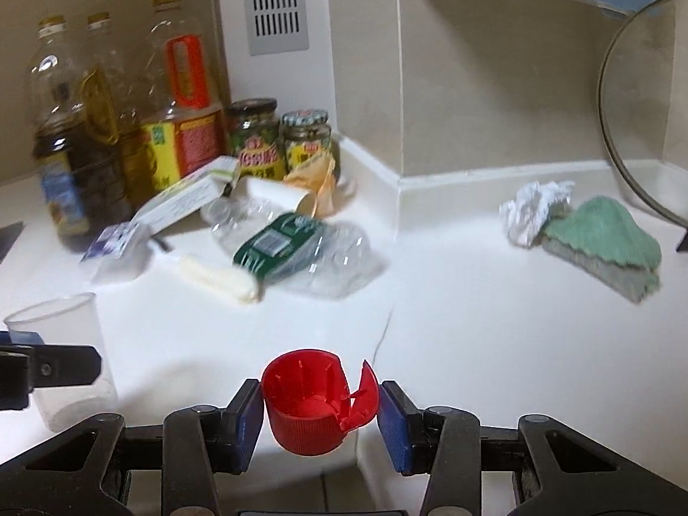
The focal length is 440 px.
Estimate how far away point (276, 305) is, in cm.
35.7
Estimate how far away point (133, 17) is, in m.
0.488
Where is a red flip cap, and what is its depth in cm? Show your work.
Location: (336, 413)
Edges: (311, 349), (334, 448)
Apparent size = √((334 - 311)² + (448 - 349)²) = 102 px
True size ≈ 3.3 cm
Depth = focal length × true size / apparent size = 440 × 3.3 / 102 = 14.2 cm
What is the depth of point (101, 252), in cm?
40.4
